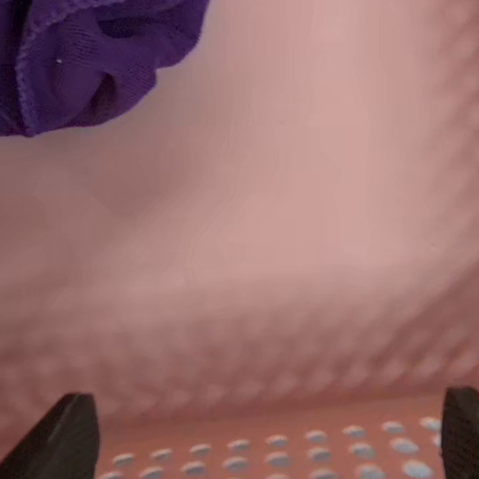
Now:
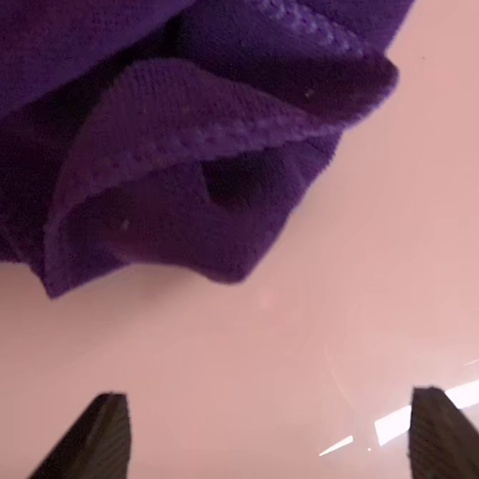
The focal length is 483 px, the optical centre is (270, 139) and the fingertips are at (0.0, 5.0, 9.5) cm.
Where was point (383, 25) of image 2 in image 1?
out of view
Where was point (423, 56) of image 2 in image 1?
out of view
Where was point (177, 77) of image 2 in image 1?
out of view
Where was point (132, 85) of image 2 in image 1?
out of view
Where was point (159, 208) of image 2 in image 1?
[77, 51]
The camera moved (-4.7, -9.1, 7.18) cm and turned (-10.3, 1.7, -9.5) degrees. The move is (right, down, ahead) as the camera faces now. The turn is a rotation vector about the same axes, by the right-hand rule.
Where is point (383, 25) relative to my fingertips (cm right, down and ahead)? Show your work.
Match in image 1: out of view, so can't triangulate
Depth ≈ 12.9 cm
Right of the camera ≈ 3.0 cm
Down from the camera ≈ -2.8 cm
From the fingertips = (right, down, depth) - fingertips = (3.0, -2.8, 12.9) - (0.0, 5.0, 9.5) = (3.0, -7.8, 3.4) cm
Is that point where the fingertips would close? no
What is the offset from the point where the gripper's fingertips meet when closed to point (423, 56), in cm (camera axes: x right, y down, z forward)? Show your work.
Match in image 1: out of view, so can't triangulate
Depth ≈ 13.8 cm
Right of the camera ≈ 4.4 cm
Down from the camera ≈ -2.2 cm
From the fingertips = (right, down, depth) - fingertips = (4.4, -2.2, 13.8) - (0.0, 5.0, 9.5) = (4.4, -7.2, 4.3) cm
Is that point where the fingertips would close? no
